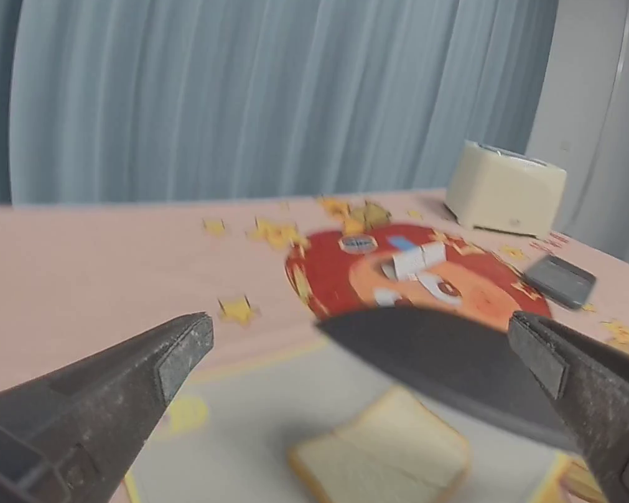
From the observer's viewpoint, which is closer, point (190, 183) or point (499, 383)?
point (499, 383)

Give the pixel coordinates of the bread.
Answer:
(380, 469)

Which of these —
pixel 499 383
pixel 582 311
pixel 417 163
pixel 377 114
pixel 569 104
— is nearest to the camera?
pixel 499 383

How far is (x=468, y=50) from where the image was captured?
1337mm

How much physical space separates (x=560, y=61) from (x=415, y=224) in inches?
105.37

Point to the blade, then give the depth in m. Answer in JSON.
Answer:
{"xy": [450, 361], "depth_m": 0.283}

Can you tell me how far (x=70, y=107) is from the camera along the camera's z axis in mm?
629

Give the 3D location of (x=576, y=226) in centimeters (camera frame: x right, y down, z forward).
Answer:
(211.1, -8.2, 214.8)

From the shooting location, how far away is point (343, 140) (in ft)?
3.79

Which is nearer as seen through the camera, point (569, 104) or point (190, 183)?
point (190, 183)

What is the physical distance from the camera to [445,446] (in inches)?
7.73

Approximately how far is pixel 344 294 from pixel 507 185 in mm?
427

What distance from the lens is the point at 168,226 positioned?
1.291ft

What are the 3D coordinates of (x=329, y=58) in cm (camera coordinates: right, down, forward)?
(4.1, -66.0, 97.6)

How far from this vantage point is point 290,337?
283mm

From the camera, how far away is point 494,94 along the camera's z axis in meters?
1.67

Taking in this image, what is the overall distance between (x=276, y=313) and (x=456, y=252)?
32.0 cm

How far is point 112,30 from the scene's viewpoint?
57.7 cm

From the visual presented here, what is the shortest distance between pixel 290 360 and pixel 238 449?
0.275ft
